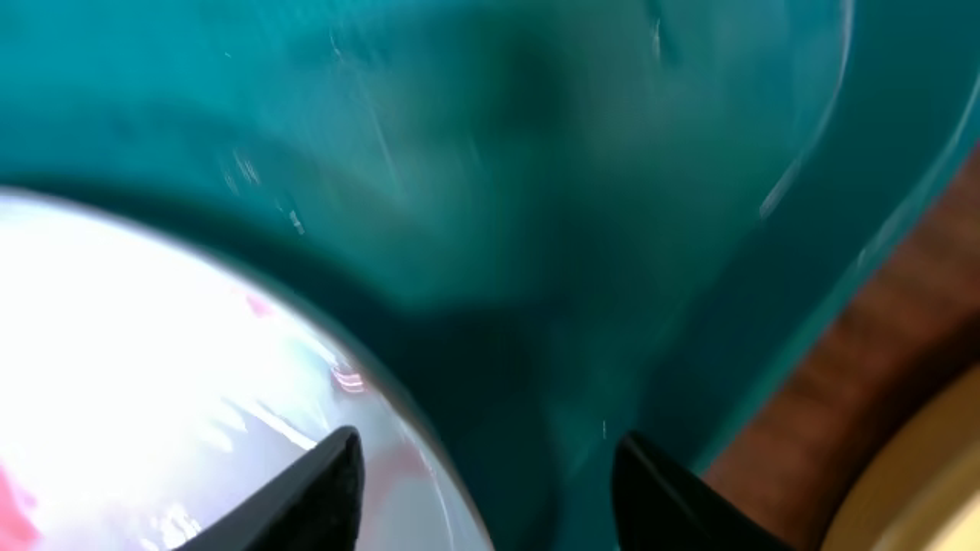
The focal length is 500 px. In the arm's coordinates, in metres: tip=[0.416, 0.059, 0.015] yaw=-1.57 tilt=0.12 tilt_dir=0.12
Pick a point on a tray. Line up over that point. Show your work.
Tray: at (614, 182)
Where the gripper would land: (486, 402)
Offset right in the picture ≈ 0.025 m
Offset up in the picture ≈ 0.050 m
Picture right, in the arm's axes = (cos(yaw), sin(yaw)) = (cos(-1.57), sin(-1.57)) = (0.001, -1.000)
Picture up, in the arm's axes = (-sin(yaw), cos(yaw)) = (1.000, 0.001)
Move = offset right × picture right + offset up × picture up = 0.025 × (0.001, -1.000) + 0.050 × (1.000, 0.001) = (0.050, -0.025) m
New position = tip + move = (0.416, 0.059) + (0.050, -0.025) = (0.466, 0.034) m
Distance to move = √(0.050² + (-0.025)²) = 0.056 m
Already lined up (within 0.02 m)? 0.056 ≥ 0.02, so no
